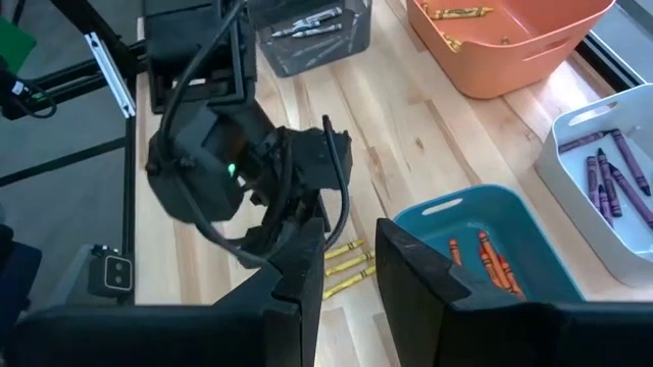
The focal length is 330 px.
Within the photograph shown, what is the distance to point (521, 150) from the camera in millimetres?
444

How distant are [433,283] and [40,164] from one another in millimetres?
2351

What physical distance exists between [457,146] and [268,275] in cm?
44.9

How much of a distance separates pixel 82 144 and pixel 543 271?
216.3 centimetres

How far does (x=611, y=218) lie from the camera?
38.0cm

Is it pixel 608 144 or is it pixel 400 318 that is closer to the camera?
pixel 400 318

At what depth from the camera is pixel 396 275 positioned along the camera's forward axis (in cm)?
8.6

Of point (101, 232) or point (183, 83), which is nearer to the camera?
point (183, 83)

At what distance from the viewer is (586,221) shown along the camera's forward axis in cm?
36.3

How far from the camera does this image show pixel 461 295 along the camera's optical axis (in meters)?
0.06

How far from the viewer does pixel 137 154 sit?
0.57 metres

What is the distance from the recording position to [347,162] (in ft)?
1.04

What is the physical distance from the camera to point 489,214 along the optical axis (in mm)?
384

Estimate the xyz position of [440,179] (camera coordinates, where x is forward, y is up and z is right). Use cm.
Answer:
(44.8, 0.2, 15.8)

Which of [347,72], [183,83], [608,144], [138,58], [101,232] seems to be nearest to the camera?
[183,83]

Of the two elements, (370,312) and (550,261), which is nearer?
(550,261)

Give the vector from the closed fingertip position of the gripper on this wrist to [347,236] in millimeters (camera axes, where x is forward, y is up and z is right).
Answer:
(328, -53, 21)

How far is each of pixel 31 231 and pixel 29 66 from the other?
1.39 metres

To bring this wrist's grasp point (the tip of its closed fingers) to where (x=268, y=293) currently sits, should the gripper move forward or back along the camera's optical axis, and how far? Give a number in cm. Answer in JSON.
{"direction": "back", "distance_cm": 4.8}

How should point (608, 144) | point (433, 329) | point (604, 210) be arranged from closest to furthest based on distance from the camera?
point (433, 329), point (604, 210), point (608, 144)

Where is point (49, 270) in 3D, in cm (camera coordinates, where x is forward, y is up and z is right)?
(148.4, -40.5, -124.2)

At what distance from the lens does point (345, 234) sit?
43.9cm

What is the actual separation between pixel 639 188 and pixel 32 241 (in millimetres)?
2157

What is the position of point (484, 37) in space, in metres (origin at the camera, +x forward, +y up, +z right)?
(0.536, 0.236, 0.262)

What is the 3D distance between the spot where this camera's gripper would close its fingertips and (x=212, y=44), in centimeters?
18.8

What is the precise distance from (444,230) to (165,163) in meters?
0.32

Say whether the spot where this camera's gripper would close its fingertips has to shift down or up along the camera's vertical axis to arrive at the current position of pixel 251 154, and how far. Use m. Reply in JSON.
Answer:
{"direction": "up", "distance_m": 0.042}
